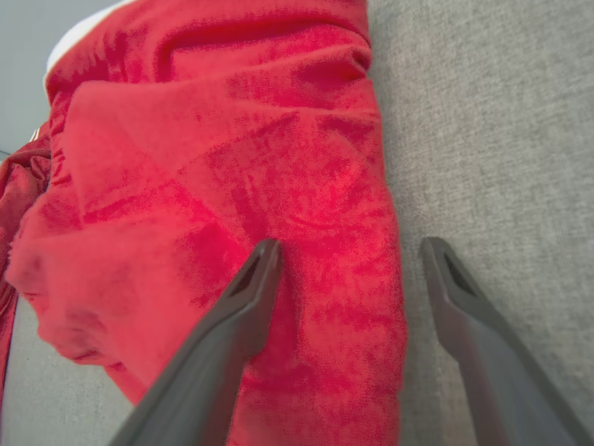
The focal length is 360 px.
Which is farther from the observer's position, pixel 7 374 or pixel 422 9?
pixel 7 374

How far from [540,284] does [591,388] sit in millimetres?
23

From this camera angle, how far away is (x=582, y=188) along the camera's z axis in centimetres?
7.5

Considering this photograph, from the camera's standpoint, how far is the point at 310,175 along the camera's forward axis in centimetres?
10.3

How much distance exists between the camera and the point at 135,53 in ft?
0.418

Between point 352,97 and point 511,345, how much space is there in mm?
80

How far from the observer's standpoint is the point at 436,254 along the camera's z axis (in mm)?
88

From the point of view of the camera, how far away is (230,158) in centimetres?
10.8

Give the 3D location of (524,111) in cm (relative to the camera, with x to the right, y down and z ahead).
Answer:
(5.9, -2.9, 8.7)

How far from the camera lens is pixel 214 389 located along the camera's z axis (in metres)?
0.069

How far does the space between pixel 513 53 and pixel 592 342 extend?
0.076 m

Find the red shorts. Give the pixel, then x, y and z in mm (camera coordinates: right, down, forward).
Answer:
(222, 177), at (-22, -13, 109)

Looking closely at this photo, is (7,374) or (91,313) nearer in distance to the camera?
(91,313)

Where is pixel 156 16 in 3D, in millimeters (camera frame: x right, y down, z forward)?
(-44, -66, 118)

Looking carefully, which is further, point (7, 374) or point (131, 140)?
point (7, 374)

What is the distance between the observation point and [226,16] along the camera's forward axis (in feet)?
0.367

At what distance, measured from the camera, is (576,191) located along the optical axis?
0.247 ft

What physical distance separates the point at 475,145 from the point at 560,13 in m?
0.041
